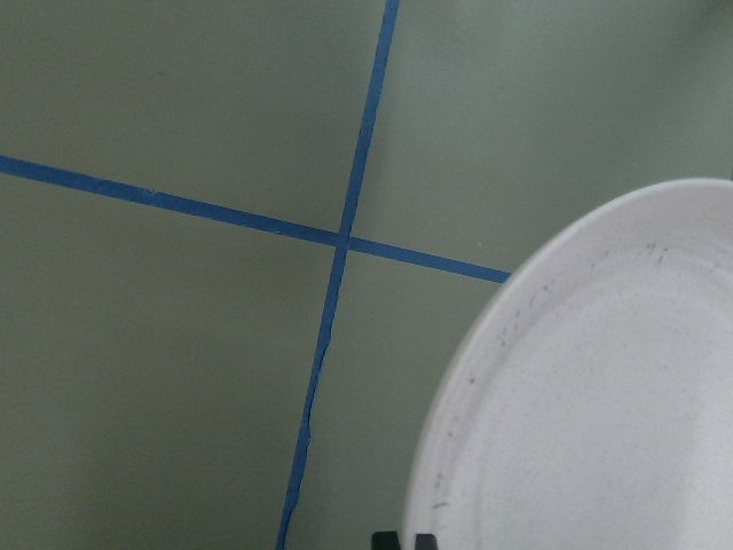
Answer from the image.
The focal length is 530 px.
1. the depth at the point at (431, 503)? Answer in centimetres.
Estimated at 16.5 cm.
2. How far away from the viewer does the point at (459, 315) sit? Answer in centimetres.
I'd estimate 43.2 cm.
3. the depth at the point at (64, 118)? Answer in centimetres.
It's 32.4 cm away.
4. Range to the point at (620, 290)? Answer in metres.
Roughly 0.199 m from the viewpoint.
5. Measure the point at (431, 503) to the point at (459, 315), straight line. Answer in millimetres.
roughly 276 mm
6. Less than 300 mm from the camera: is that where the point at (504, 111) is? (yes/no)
no
